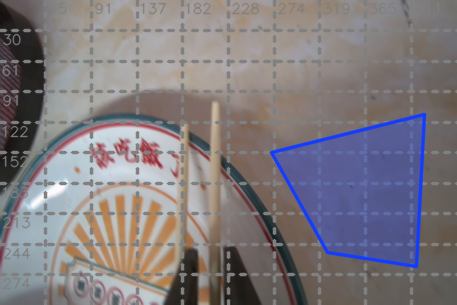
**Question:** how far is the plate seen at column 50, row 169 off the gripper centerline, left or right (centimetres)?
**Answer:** That's 10.6 cm to the left.

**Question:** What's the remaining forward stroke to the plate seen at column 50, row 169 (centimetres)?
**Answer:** 6.1 cm ahead.

